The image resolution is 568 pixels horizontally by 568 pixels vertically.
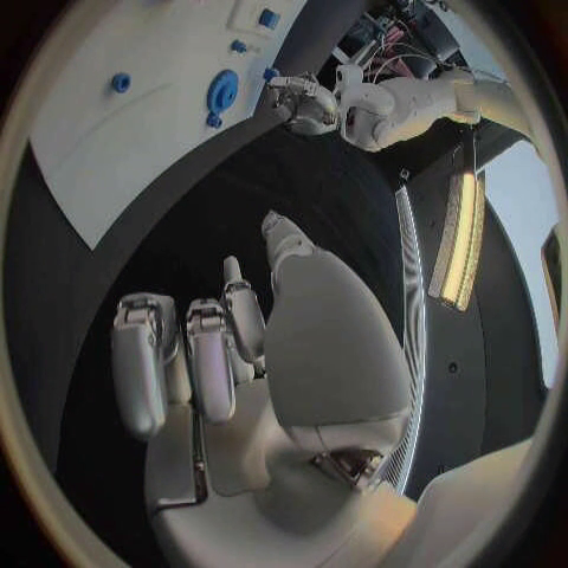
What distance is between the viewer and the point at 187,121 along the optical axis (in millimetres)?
156

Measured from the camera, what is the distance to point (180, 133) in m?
0.16

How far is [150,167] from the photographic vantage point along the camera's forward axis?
0.15 meters

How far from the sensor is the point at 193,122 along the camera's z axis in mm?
168

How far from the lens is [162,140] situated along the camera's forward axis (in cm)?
13.9
